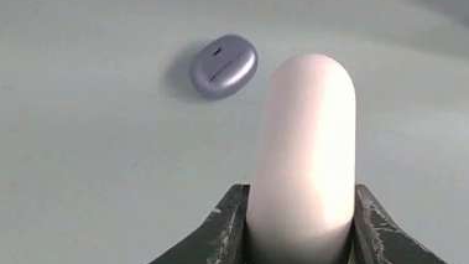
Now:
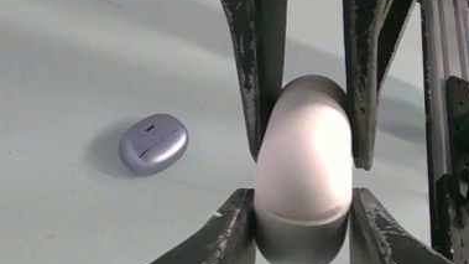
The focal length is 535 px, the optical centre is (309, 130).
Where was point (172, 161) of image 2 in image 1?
[242, 83]
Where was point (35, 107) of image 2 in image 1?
[110, 39]
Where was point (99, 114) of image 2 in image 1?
[171, 41]
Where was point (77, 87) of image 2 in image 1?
[148, 15]
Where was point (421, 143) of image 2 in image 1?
out of view
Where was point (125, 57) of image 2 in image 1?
out of view
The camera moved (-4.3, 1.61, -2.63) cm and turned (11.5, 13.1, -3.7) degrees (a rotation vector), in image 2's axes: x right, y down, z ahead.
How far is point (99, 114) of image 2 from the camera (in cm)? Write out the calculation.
Same point in image 1: (171, 41)
Lens distortion: small
Corrected for the turn = (171, 41) rotated by (-11.5, -13.1, 3.7) degrees = (36, 133)
Parallax in x = 36 − 99 = -63 px
Pixels from centre = 36 − 309 = -273 px
Depth = (focal length × move right − pixels from centre × move ahead) / parallax = (535 × (-4.3) − (-273) × (-2.63)) / (-63) = (-2300.5 − 717.99) / (-63) = -3018.49 / (-63) = 47.9 cm
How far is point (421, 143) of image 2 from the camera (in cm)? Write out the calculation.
Same point in image 1: out of view, so can't triangulate
Estimated depth ≈ 64.0 cm
